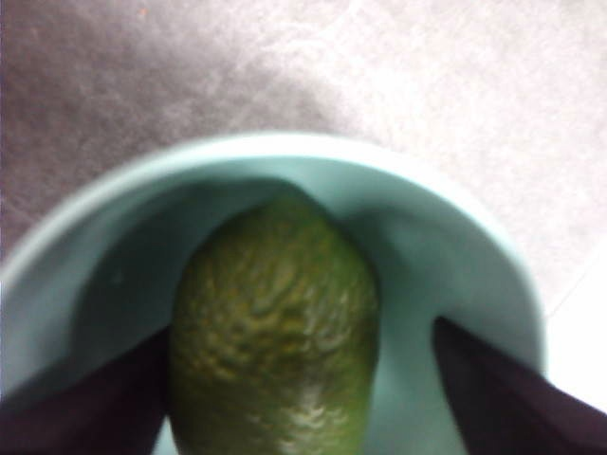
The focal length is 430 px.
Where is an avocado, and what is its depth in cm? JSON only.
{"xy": [272, 345], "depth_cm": 8.5}
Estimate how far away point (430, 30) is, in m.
0.15
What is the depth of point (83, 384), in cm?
8.7
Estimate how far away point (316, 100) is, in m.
0.14
